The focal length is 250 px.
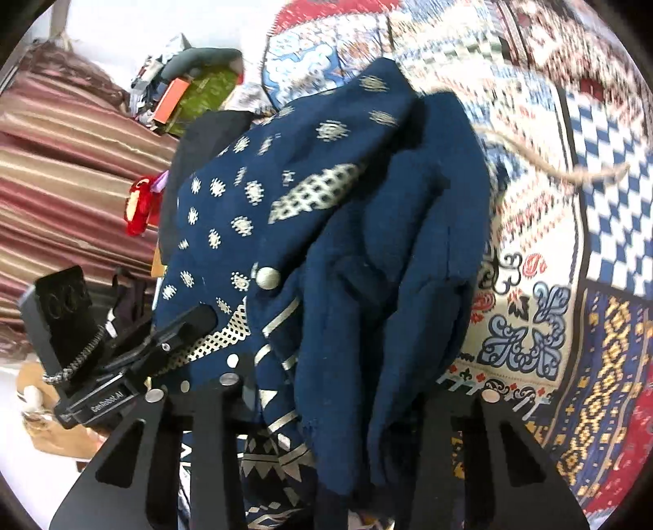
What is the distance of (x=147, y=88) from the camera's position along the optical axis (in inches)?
35.96

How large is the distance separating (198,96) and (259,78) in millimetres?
1154

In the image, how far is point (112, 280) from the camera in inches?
47.56

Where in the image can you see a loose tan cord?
(572, 175)

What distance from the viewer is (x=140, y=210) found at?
88.4cm

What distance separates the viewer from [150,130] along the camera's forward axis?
1213 millimetres

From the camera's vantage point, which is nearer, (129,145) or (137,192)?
(137,192)

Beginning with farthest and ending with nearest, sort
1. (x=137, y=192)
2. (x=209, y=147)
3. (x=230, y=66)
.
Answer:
1. (x=230, y=66)
2. (x=137, y=192)
3. (x=209, y=147)

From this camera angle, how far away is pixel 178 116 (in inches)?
42.94

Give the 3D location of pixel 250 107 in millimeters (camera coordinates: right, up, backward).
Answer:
(-120, 286, -364)

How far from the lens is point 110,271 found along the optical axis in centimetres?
122.8

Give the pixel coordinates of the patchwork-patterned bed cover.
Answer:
[603, 261]

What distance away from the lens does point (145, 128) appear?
118.9 centimetres

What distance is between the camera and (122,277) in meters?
1.206

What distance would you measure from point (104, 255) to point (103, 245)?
7.2 cm

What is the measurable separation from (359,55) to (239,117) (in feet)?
0.629

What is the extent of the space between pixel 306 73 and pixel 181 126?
4.467 feet

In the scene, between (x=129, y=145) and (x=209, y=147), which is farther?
(x=129, y=145)

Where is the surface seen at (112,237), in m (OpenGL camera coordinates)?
(-1.364, 0.217, -1.244)
